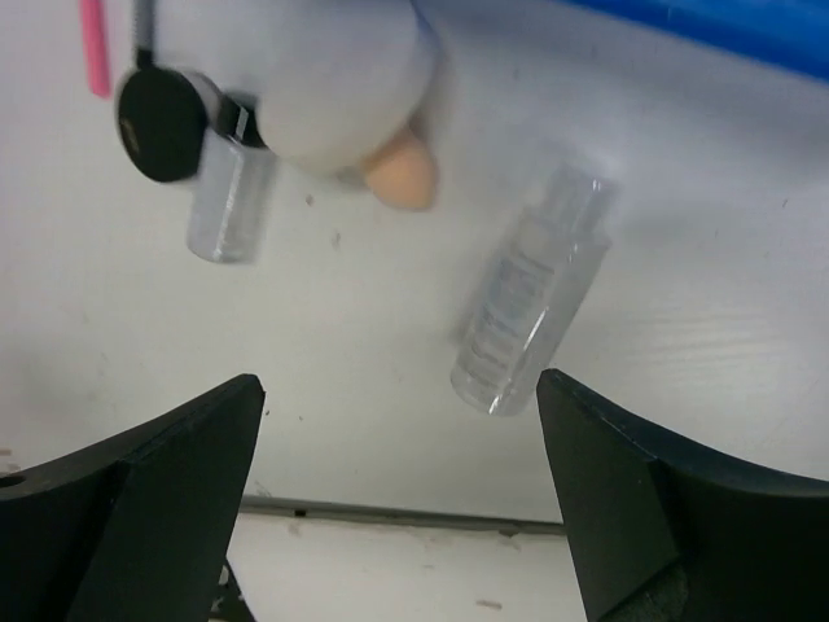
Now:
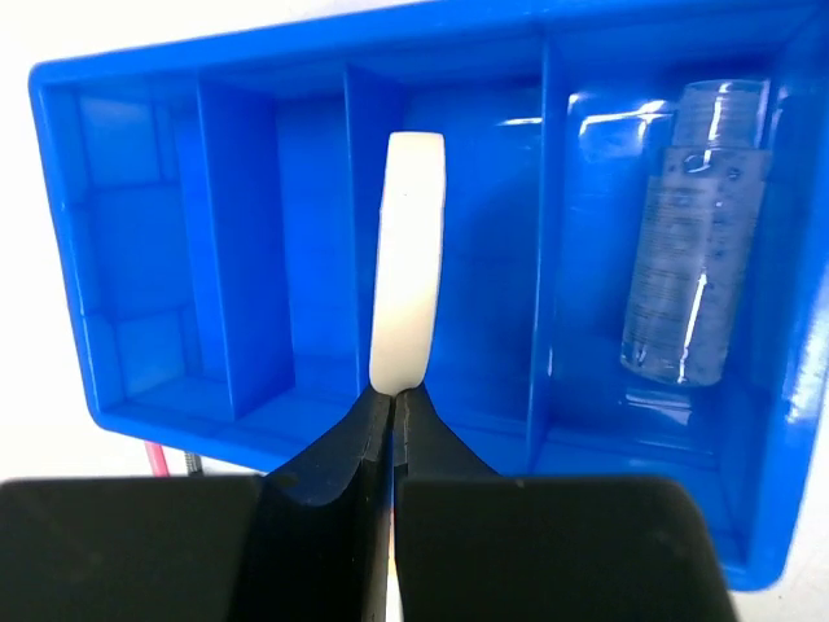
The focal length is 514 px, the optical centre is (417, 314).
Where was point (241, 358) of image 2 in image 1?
out of view
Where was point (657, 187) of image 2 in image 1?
moved
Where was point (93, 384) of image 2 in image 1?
out of view
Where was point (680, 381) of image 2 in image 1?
moved
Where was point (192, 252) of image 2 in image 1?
out of view
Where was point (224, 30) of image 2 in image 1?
out of view
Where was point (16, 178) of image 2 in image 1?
out of view
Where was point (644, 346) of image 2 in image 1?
moved
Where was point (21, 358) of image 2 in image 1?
out of view
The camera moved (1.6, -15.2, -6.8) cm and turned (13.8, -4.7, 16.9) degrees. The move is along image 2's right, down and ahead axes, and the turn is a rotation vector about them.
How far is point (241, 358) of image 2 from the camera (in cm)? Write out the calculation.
In image 1: out of view, so can't triangulate
Depth by eye ≈ 28.8 cm
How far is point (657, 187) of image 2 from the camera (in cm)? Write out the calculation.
In image 1: it moved, so can't triangulate
Depth by eye ≈ 20.3 cm
